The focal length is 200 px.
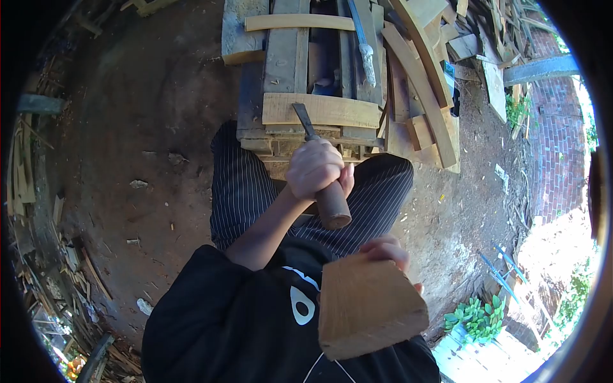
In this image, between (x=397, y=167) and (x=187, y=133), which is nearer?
(x=397, y=167)

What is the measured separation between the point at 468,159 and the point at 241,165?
5.794 feet

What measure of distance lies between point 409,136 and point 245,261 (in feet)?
1.580

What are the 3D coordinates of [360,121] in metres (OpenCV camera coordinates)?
(0.117, -0.156, 0.379)

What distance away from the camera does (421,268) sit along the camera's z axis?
133.7cm

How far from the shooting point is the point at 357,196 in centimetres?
49.8

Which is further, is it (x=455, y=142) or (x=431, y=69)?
(x=455, y=142)

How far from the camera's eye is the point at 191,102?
913 millimetres

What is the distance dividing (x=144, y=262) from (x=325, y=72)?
1.563 metres

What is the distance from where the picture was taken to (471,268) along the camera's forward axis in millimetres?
1511

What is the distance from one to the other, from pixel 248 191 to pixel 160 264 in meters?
1.132

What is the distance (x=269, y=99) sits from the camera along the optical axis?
0.345 metres

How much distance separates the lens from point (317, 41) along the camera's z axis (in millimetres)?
393

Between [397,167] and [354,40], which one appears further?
[397,167]

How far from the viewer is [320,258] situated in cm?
35.9

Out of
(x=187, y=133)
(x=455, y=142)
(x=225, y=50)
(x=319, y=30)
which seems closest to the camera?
(x=225, y=50)

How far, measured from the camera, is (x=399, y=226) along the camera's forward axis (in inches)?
47.48

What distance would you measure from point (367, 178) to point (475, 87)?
1990 mm

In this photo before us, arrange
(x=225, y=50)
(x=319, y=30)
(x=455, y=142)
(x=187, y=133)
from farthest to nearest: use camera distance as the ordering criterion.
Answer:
(x=187, y=133), (x=455, y=142), (x=319, y=30), (x=225, y=50)

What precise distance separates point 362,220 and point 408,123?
0.277 meters

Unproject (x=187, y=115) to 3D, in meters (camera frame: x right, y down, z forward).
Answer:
(-0.671, -0.463, 0.917)

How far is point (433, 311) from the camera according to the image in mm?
1569

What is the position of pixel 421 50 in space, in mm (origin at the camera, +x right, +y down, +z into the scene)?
(324, -402, 355)
